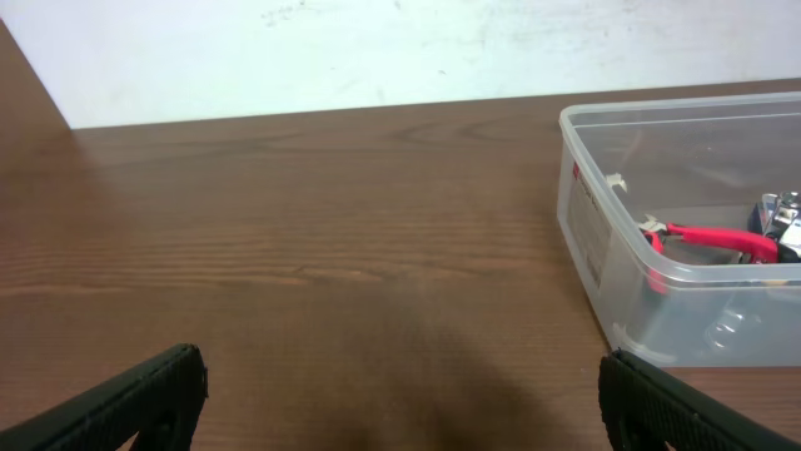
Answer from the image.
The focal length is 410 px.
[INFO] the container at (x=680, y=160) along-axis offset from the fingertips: 26 cm
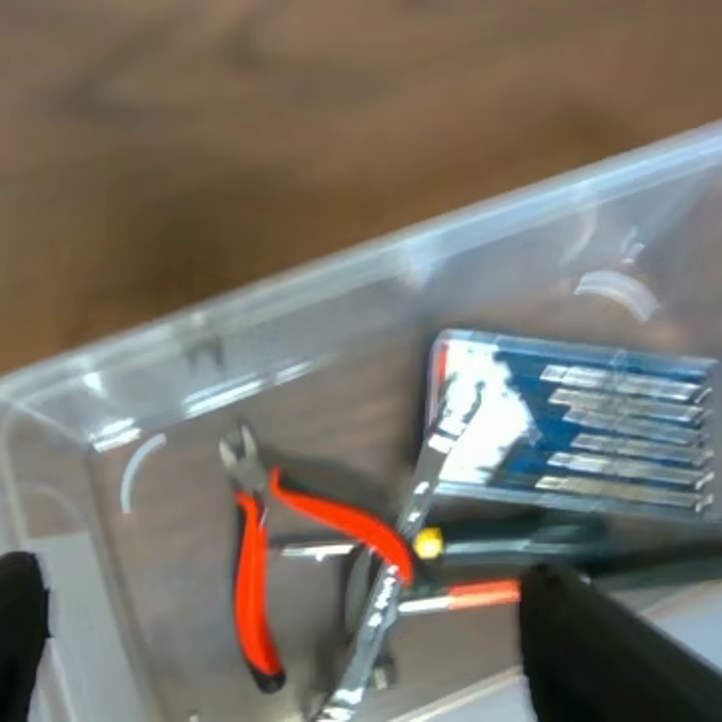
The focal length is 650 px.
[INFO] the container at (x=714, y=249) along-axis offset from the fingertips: 21 cm
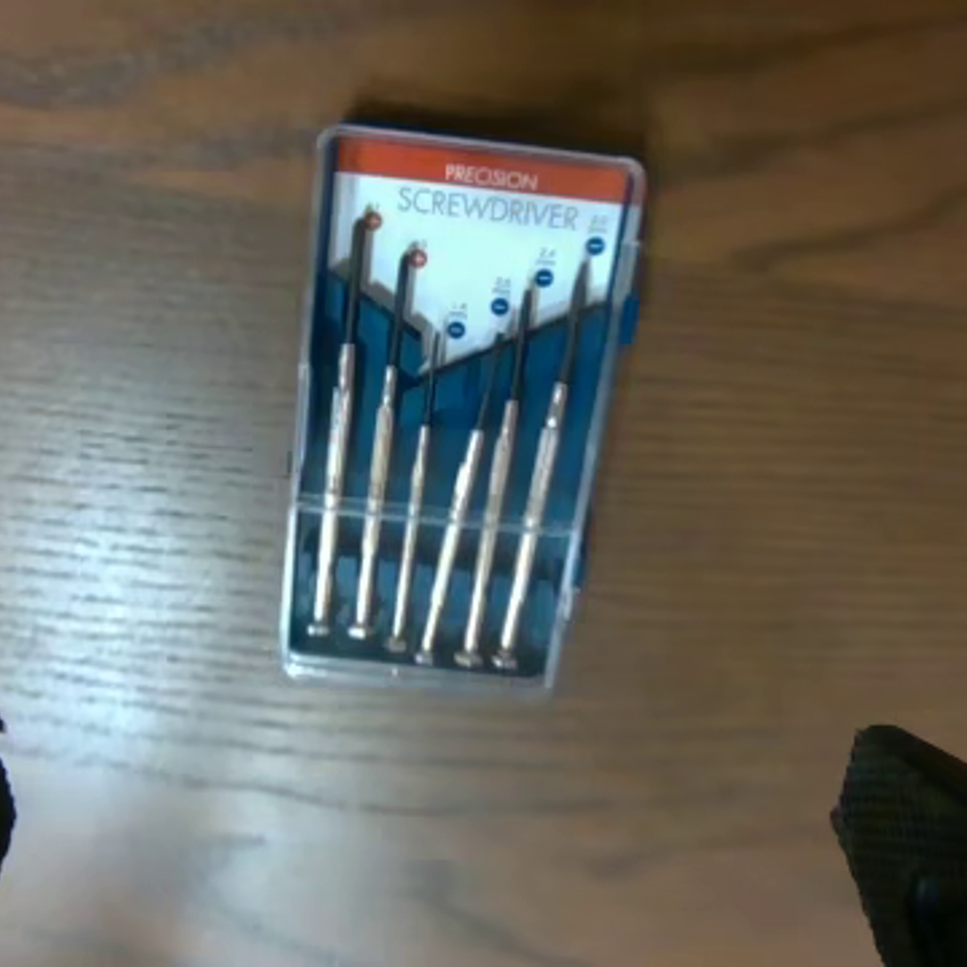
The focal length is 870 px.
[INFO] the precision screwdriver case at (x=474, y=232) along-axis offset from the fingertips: 13 cm
